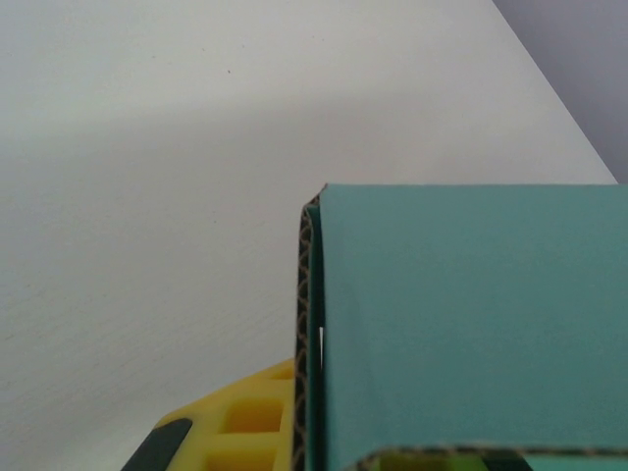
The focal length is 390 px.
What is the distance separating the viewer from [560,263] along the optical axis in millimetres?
73

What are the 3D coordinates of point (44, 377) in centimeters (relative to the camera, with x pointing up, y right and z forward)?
(-5.0, -9.4, 13.5)

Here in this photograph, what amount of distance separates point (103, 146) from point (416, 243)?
16.1 cm

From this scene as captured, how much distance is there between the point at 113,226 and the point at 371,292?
5.45 inches

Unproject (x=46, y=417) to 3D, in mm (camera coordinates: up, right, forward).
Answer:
(-63, -91, 131)

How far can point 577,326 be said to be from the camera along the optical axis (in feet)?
0.207

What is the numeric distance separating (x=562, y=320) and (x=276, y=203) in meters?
0.168

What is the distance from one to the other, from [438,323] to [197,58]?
8.78 inches

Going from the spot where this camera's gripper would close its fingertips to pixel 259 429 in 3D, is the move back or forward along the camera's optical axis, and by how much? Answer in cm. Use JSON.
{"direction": "back", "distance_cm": 2.0}

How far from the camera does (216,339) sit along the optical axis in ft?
0.562

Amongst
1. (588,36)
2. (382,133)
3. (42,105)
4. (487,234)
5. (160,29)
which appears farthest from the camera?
(588,36)

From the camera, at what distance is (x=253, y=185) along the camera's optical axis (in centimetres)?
21.5

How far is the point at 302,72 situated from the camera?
0.276m

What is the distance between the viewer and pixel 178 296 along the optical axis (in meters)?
0.170

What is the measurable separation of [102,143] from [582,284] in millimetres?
190

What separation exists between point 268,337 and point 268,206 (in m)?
0.071

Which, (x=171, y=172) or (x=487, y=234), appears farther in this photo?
(x=171, y=172)

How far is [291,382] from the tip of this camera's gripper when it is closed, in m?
0.019

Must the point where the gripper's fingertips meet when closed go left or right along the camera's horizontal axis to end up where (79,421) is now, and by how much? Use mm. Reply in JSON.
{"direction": "left", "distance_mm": 84}

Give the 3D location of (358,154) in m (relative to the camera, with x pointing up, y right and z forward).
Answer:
(0.057, 0.034, 0.272)

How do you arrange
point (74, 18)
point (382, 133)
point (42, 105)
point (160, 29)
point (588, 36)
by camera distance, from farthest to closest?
point (588, 36) > point (382, 133) > point (160, 29) > point (74, 18) > point (42, 105)

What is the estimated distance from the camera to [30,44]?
17.9cm

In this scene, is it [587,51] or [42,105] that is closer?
[42,105]

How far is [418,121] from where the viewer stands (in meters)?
0.331

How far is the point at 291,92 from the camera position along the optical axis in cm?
26.1

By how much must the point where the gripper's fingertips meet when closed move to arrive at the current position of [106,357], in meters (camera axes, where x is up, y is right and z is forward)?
(-0.012, -0.080, 0.054)

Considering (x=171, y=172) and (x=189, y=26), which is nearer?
(x=171, y=172)
